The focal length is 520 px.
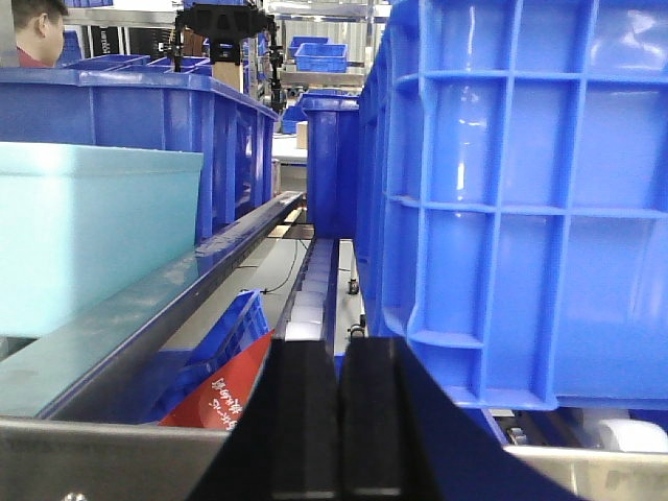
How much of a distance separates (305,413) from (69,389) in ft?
0.537

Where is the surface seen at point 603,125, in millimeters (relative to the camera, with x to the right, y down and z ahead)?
(101, -41, 197)

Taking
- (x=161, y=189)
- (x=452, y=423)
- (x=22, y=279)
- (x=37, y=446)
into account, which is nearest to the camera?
(x=452, y=423)

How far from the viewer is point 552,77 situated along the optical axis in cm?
18.9

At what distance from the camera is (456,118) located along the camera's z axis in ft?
0.651

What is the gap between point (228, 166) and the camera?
2.028ft

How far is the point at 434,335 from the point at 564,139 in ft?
0.301

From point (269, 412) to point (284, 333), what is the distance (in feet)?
0.970

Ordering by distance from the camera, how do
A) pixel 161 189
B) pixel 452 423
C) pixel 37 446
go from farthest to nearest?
pixel 161 189 > pixel 37 446 > pixel 452 423

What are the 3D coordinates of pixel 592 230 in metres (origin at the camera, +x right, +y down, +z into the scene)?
(0.101, -0.002, 0.205)

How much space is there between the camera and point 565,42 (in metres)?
0.190

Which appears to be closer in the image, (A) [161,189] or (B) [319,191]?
(A) [161,189]

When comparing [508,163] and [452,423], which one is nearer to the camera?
[452,423]

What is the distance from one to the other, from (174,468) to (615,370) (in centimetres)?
18.0

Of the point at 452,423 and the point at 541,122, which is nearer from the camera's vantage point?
the point at 452,423

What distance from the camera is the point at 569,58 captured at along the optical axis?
0.626ft

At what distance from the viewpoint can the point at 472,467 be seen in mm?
68

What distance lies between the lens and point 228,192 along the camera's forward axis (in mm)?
627

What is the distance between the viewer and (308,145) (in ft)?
2.155

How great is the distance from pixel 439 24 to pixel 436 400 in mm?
152

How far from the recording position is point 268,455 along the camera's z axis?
76 mm

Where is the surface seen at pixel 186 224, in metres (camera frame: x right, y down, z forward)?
(-0.142, -0.010, 0.500)

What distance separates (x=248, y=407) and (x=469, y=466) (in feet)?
0.123
